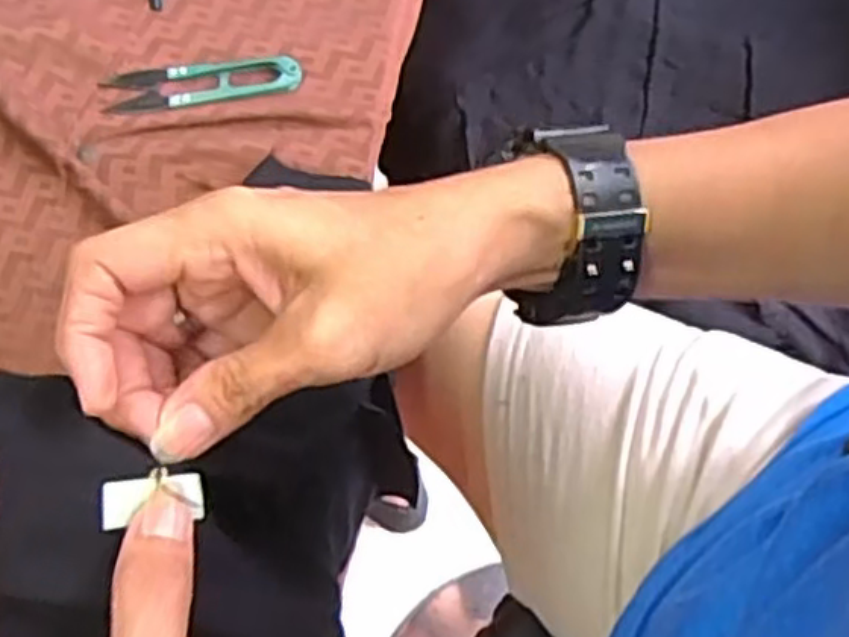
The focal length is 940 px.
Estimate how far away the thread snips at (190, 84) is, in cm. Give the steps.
Opposite edges: (102, 88), (302, 67)
Real span ≈ 10.5 cm
Span in the image = sqrt((302 - 102)^2 + (88 - 67)^2) = 201 px
Distance = focal length * real span / span in the image = 940 * 10.5 / 201 = 49.1 cm
